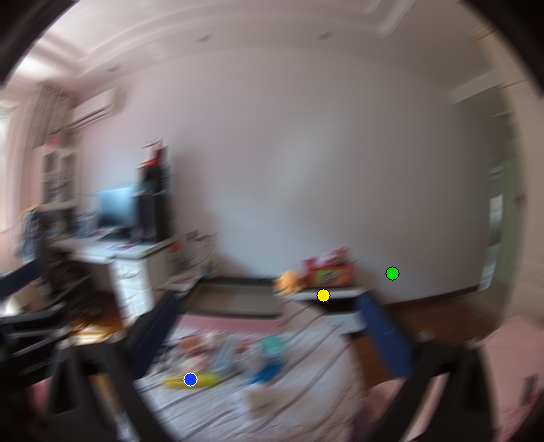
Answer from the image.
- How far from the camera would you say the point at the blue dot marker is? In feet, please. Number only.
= 1.0
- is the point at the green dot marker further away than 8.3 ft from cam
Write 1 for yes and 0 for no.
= 0
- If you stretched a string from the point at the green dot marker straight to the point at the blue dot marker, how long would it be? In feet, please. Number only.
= 6.4
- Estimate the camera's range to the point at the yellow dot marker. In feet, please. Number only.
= 4.5
